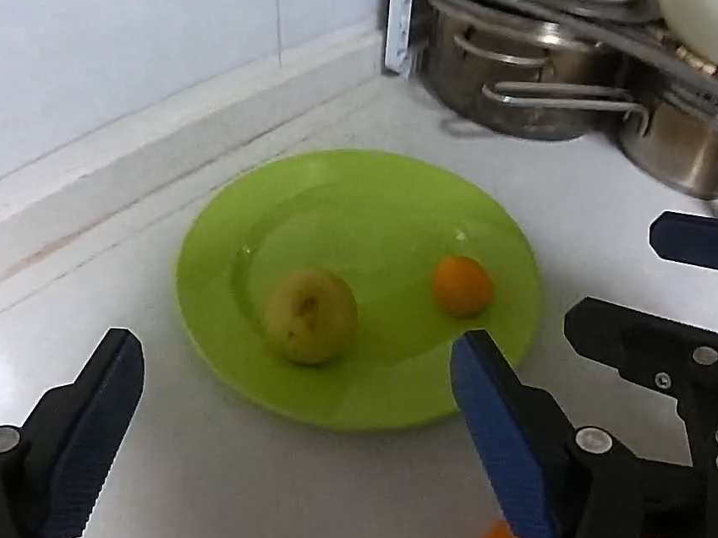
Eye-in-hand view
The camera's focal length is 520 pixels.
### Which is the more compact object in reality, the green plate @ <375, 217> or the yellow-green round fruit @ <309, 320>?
yellow-green round fruit

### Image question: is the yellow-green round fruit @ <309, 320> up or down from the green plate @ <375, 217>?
down

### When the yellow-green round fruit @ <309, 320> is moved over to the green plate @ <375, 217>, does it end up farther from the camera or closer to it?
farther

